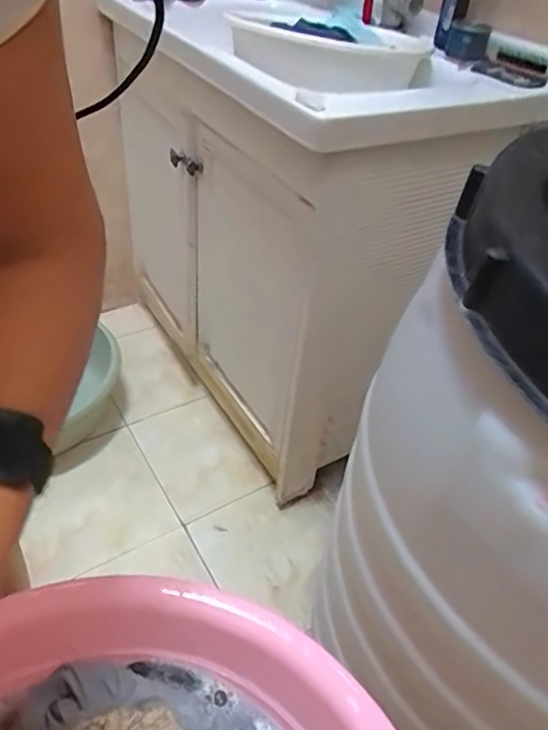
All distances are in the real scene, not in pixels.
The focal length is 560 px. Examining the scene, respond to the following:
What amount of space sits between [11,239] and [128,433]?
0.995 m

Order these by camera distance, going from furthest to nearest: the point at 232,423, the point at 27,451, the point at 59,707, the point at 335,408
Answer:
the point at 232,423, the point at 335,408, the point at 59,707, the point at 27,451

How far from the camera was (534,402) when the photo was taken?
360 mm

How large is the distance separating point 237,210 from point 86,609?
638mm

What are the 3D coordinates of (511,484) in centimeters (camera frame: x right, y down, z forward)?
(16.3, 8.2, 38.3)

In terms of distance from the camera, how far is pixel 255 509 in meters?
1.161

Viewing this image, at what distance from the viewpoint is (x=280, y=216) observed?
79.6 cm

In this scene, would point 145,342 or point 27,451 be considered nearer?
point 27,451

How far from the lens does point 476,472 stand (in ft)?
1.341

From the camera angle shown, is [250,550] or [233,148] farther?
[250,550]

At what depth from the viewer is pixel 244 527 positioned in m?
1.135

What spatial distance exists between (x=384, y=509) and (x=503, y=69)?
61.0cm

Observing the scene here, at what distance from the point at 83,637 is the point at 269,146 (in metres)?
0.618

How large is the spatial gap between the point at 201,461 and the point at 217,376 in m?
0.194

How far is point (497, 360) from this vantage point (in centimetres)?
38.0

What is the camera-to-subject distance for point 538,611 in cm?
39.5

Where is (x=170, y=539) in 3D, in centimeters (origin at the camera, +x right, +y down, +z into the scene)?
(-20.4, 34.5, 110.3)

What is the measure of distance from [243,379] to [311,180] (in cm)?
49.8

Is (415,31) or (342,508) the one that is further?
(415,31)

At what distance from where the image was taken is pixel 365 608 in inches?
24.03

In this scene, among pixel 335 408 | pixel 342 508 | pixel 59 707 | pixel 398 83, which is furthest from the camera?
pixel 335 408

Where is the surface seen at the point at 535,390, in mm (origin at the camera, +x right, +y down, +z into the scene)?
(169, 16, 359)

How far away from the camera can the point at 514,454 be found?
0.375m
